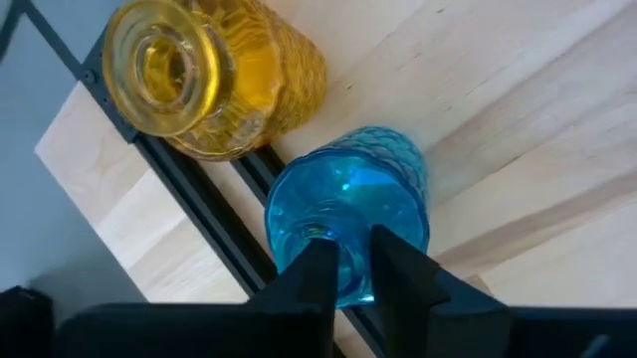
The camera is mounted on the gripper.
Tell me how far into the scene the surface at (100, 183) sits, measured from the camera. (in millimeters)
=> 258 mm
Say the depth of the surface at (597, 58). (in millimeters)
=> 141 mm
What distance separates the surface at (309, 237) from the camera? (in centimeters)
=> 9.6 cm
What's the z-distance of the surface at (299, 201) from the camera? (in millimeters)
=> 106 mm
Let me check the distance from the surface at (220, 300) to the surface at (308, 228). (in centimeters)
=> 18.8 cm
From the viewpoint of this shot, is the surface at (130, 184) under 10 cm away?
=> nope
